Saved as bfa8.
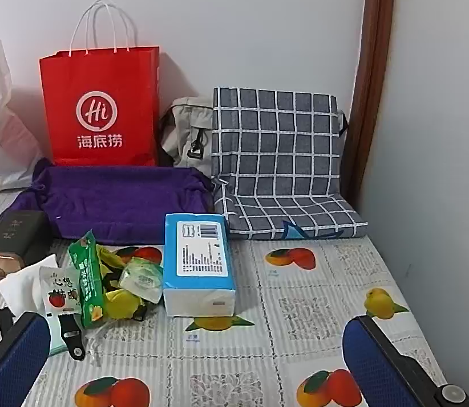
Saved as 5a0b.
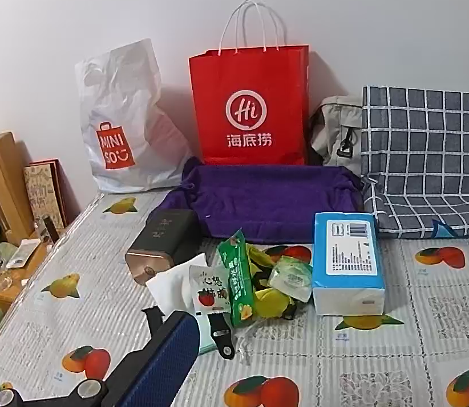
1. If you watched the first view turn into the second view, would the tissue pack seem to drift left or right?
right
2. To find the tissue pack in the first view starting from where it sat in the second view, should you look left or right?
left
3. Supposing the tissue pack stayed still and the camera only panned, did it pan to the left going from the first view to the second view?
yes
